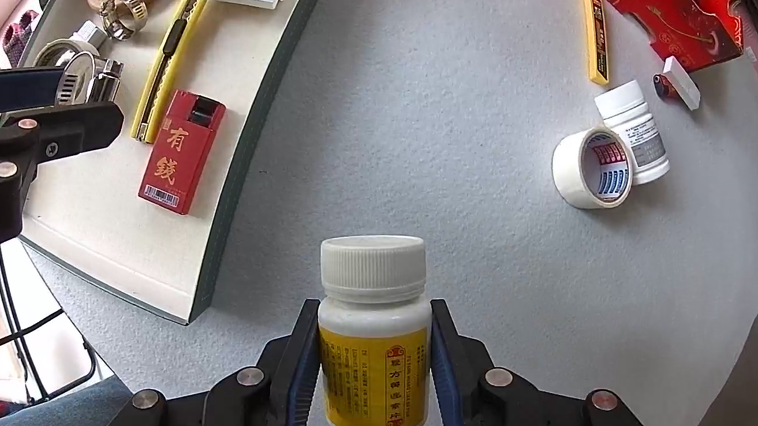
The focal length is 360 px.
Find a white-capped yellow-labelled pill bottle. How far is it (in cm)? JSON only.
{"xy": [376, 314], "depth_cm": 9.2}
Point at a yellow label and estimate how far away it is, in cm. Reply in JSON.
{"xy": [376, 377], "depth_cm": 9.0}
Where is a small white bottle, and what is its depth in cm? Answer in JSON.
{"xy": [623, 108], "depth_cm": 18.9}
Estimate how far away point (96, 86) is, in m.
0.101
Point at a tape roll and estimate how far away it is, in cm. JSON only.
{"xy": [591, 165], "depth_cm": 22.0}
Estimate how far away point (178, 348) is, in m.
0.193
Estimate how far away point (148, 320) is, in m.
0.190
